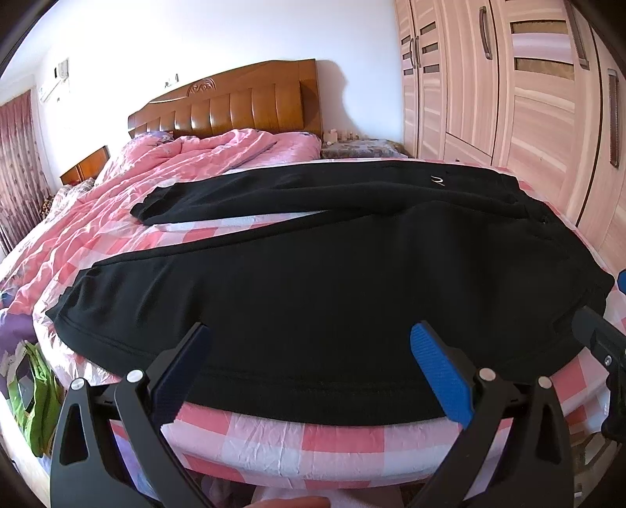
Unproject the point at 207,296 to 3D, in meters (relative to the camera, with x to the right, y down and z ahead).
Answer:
(-0.108, 0.039, 0.232)

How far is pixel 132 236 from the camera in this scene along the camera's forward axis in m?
0.392

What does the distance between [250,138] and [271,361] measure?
4.199 feet

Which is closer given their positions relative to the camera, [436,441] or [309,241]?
[436,441]

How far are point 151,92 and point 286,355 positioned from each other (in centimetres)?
231.9

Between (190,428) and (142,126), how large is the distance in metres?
2.263

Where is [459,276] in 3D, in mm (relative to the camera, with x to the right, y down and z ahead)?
(141, 17, 201)

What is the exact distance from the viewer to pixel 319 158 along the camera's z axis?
50.56 inches

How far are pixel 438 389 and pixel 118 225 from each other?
0.622 meters

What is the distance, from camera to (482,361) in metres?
0.140

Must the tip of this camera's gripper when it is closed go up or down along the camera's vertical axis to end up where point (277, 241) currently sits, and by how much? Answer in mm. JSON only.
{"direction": "up", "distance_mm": 55}

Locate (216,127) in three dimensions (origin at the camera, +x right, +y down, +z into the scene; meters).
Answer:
(-0.683, -0.936, 1.442)

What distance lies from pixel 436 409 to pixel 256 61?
1.935 m

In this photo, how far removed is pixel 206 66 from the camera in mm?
1257

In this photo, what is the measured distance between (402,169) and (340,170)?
4.71 inches

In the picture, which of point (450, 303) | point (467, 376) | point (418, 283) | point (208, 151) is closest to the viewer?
point (467, 376)

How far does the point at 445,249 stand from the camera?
224 millimetres

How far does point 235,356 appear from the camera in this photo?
0.181m

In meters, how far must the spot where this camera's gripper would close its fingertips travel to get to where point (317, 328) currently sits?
0.068

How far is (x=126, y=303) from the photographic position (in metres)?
0.238

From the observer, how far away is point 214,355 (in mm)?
183

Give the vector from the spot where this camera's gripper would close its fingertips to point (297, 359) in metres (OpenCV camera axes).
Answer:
(-0.011, 0.043, 0.045)

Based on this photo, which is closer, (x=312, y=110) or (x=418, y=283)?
(x=418, y=283)

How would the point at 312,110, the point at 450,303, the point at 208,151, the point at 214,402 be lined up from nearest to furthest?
the point at 214,402
the point at 450,303
the point at 208,151
the point at 312,110

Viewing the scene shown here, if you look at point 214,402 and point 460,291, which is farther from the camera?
point 460,291

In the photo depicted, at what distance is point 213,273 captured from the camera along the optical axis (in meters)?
0.257

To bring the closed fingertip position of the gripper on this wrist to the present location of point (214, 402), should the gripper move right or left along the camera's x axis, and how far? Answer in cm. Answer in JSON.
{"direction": "left", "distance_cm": 7.5}
